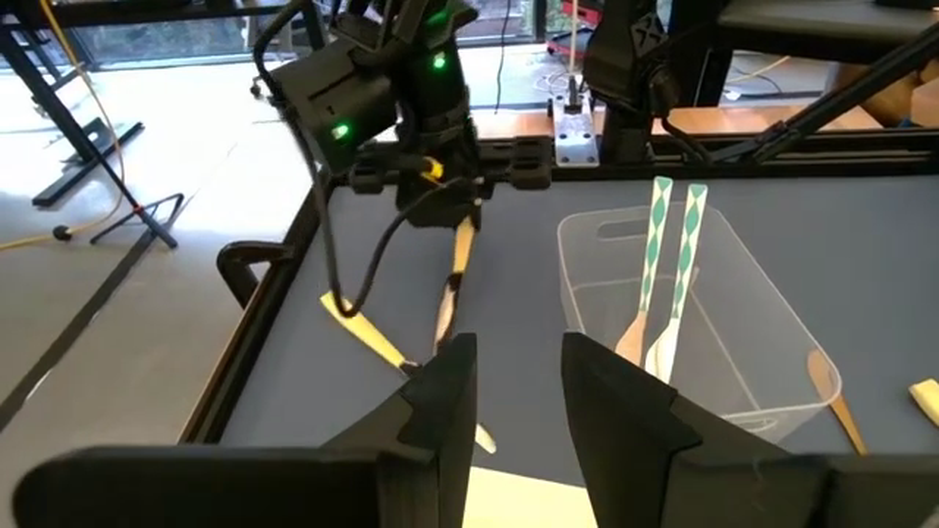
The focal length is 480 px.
Operator: If we keep only the pixel columns to the left of the green-and-white patterned handle near (x=696, y=189)'s center, is the pale yellow handle near (x=357, y=323)'s center kept?
Robot: Yes
Operator: In the camera image, which side of the green-and-white patterned handle near (x=696, y=189), right or left, is the one nearer the gripper?
Robot: Left
